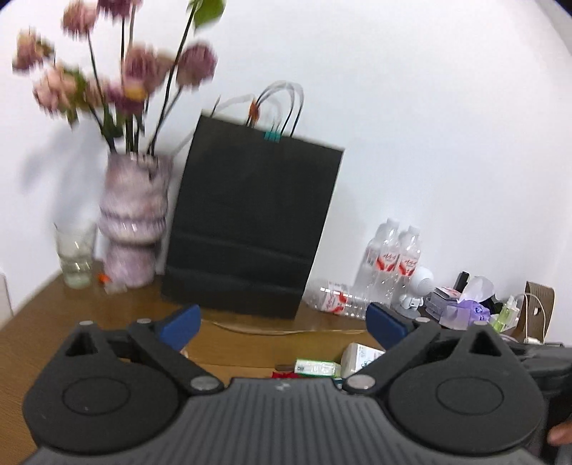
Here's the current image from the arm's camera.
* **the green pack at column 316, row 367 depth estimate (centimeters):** 30.2
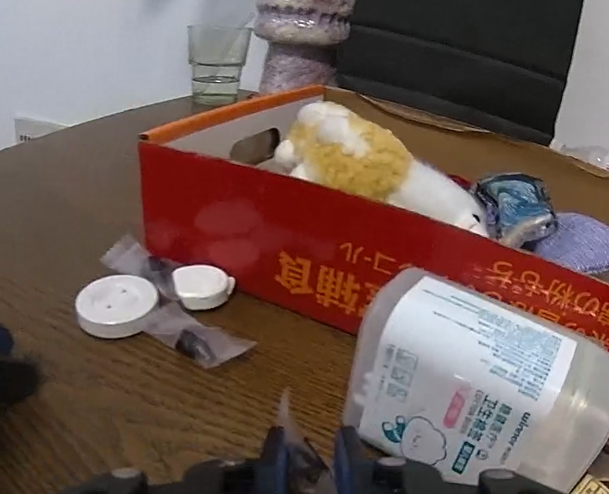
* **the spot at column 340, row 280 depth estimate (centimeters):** 22.4
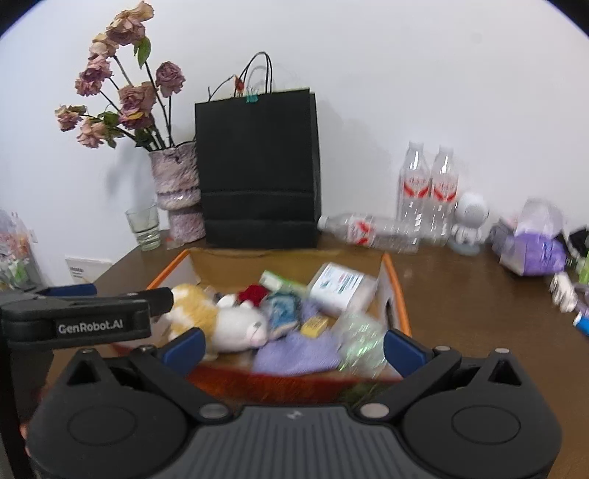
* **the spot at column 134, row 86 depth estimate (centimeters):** 56.1
